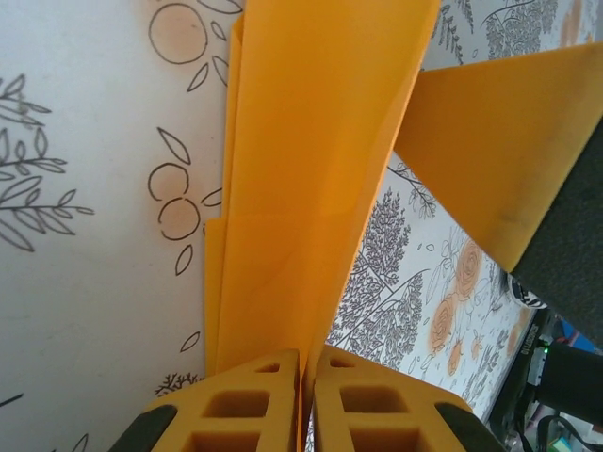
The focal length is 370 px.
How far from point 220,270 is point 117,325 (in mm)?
25

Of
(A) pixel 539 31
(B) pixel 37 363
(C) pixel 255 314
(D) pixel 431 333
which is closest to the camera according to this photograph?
(B) pixel 37 363

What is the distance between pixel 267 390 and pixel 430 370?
151mm

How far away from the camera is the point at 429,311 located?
181 mm

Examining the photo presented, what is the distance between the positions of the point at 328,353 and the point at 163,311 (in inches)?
1.49

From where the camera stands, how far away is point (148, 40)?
0.226ft

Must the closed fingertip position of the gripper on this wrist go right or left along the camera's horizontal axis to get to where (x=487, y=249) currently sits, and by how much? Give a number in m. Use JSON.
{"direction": "right", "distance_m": 0.030}

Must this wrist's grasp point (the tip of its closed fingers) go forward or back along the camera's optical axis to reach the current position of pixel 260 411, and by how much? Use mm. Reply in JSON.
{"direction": "back", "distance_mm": 21}

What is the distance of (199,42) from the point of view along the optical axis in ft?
0.250

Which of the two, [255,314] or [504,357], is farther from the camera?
[504,357]

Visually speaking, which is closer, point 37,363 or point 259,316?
point 37,363

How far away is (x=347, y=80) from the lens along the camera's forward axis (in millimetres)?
80

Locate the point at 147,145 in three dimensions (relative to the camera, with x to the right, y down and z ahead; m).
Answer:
(-0.029, -0.016, 0.072)

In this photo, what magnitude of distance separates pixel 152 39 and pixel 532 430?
431 mm

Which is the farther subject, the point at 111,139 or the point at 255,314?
the point at 255,314

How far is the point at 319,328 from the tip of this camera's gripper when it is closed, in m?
0.019

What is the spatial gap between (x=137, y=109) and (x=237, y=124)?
0.022 m

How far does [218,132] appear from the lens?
0.270 feet

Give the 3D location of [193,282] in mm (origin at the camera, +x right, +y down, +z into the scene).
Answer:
(-23, 13, 83)

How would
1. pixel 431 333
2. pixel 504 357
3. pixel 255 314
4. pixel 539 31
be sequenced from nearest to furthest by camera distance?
pixel 255 314 → pixel 431 333 → pixel 539 31 → pixel 504 357

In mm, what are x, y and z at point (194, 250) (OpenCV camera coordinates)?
(-23, 6, 82)

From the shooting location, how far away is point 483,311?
249 millimetres

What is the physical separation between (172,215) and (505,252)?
0.206ft

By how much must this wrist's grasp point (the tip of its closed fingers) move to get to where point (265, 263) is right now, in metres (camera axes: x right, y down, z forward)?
(-0.010, -0.026, -0.003)

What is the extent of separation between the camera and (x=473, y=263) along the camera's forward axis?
21.9 cm

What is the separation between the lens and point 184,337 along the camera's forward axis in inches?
3.28

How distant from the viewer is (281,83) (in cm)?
8.2
